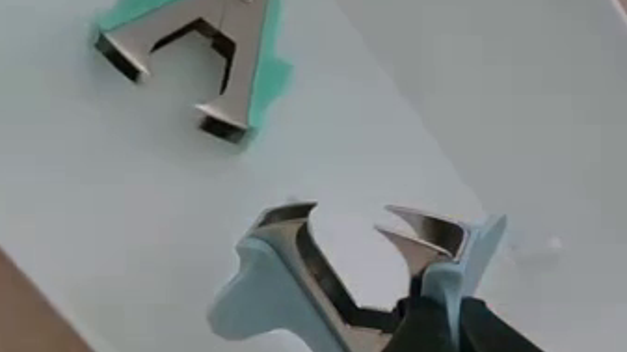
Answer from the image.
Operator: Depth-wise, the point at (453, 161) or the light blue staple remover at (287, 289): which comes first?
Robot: the light blue staple remover at (287, 289)
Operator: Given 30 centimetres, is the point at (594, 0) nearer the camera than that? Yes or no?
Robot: yes
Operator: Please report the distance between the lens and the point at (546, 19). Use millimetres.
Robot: 157 millimetres
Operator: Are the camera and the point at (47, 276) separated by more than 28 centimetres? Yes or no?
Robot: no
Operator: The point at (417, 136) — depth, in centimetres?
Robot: 20.1 centimetres
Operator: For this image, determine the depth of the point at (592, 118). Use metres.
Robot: 0.161 metres
